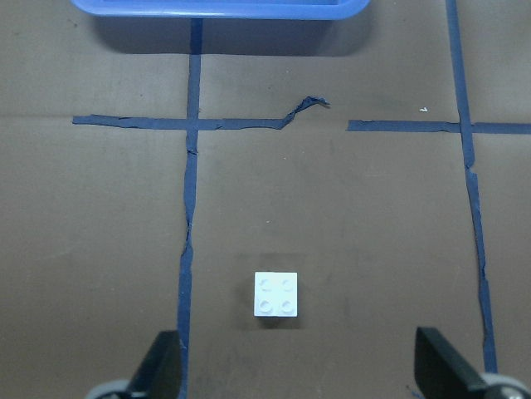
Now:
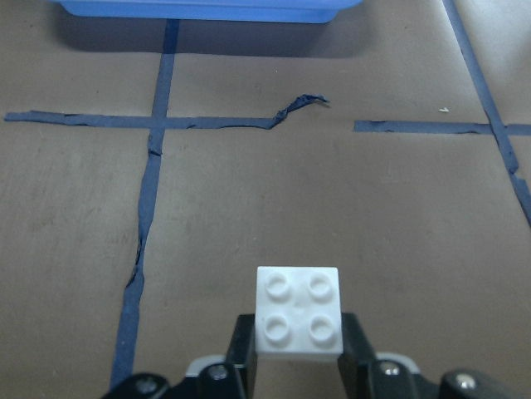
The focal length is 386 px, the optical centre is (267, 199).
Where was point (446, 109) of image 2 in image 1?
[426, 108]
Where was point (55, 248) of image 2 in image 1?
[129, 229]
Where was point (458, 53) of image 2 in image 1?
[446, 49]
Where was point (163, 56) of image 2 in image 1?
[191, 57]
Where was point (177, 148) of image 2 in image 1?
[208, 147]
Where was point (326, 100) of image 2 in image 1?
[326, 103]
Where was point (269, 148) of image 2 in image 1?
[279, 146]
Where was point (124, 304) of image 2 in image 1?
[181, 268]
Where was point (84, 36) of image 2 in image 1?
[122, 37]
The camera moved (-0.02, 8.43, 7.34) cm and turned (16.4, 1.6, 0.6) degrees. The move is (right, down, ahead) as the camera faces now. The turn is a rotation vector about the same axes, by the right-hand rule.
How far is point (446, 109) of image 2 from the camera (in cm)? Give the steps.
Match in image 1: (426, 108)
Lens distortion: small
Without the rotation = (426, 108) rotated by (-16.4, -1.6, -0.6) degrees = (409, 219)
Parallax in y = 219 - 109 = 110 px
Pixels from centre = 219 - 199 = 20 px
Depth = (focal length * move down - pixels from centre * move ahead) / parallax = (386 * 8.43 - 20 * 7.34) / 110 = (3253.98 - 146.8) / 110 = 3107.18 / 110 = 28.2 cm
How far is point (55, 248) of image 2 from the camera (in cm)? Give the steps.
Match in image 1: (129, 229)
Lens distortion: small
Without the rotation = (129, 229) rotated by (-16.4, -1.6, -0.6) degrees = (108, 349)
Parallax in y = 349 - 248 = 101 px
Pixels from centre = 349 - 199 = 150 px
Depth = (focal length * move down - pixels from centre * move ahead) / parallax = (386 * 8.43 - 150 * 7.34) / 101 = (3253.98 - 1101) / 101 = 2152.98 / 101 = 21.3 cm
